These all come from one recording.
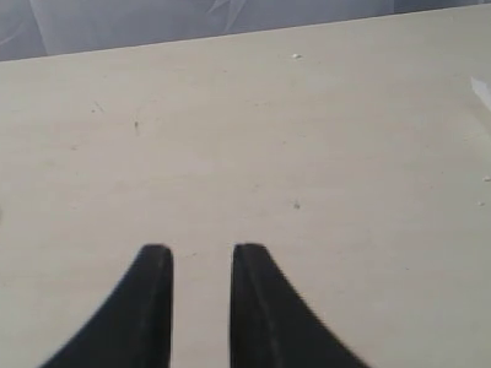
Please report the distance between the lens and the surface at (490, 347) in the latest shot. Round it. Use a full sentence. The camera sees the surface at (490, 347) in the latest shot at a depth of 32 cm.
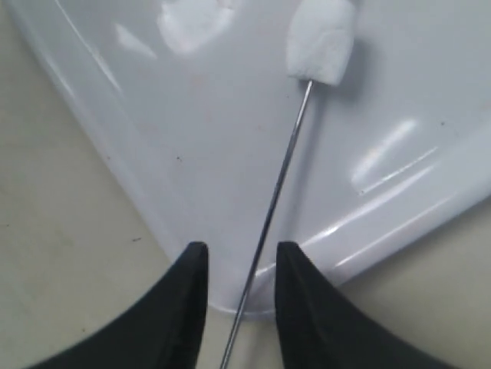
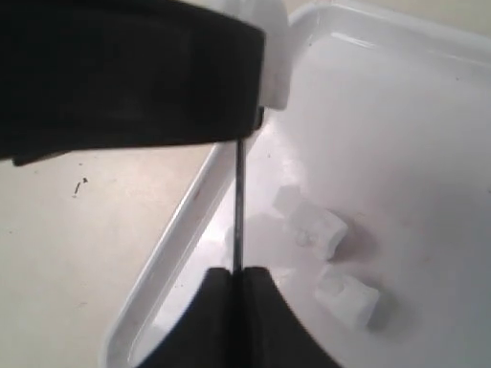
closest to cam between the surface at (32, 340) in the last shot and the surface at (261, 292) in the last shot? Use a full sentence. From the camera's viewpoint, the closer of the surface at (32, 340) in the last shot and the surface at (261, 292) in the last shot is the surface at (261, 292) in the last shot.
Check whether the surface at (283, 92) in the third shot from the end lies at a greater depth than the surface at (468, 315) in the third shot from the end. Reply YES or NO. YES.
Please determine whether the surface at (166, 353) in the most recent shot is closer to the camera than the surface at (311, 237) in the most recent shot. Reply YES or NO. YES.
